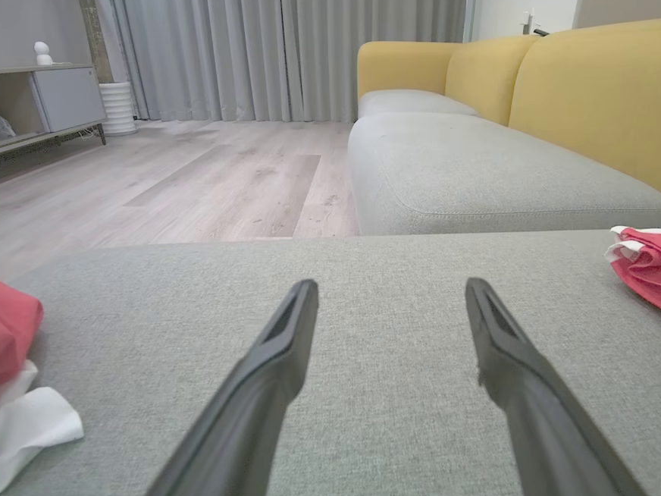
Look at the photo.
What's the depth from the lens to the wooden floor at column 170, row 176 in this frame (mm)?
2011
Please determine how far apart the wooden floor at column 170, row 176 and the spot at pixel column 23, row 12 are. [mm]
1561
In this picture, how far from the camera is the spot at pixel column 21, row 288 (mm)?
368
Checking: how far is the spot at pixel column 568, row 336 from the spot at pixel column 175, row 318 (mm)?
277
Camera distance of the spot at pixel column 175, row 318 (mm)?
288
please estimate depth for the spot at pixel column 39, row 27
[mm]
2586
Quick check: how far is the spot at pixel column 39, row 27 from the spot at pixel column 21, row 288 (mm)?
3066
